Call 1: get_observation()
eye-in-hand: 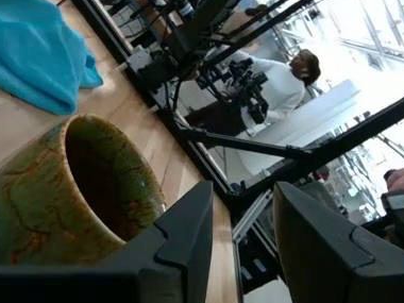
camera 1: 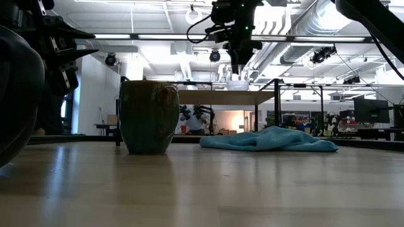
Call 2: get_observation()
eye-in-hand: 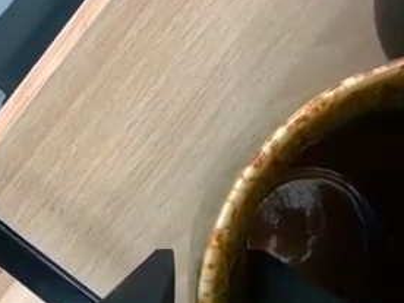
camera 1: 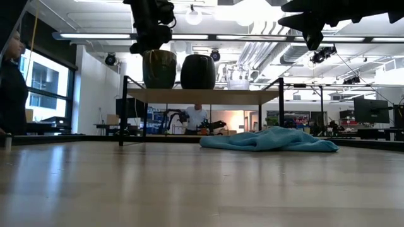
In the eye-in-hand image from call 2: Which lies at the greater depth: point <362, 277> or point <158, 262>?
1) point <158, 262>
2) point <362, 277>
2)

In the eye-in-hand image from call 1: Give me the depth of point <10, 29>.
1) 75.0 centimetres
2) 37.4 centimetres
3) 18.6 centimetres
2)

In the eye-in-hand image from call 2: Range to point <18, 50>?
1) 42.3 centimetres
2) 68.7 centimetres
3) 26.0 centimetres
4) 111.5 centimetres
2)

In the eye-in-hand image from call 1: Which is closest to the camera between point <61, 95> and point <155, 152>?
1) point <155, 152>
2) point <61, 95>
2)

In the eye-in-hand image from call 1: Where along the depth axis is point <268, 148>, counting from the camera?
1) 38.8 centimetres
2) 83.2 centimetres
2)

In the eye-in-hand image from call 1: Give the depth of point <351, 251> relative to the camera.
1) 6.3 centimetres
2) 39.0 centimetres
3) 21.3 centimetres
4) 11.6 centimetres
1)

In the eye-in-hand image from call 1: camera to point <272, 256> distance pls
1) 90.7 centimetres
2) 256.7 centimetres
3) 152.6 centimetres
1)

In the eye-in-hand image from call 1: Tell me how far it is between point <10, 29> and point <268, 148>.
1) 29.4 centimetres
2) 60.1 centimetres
2)

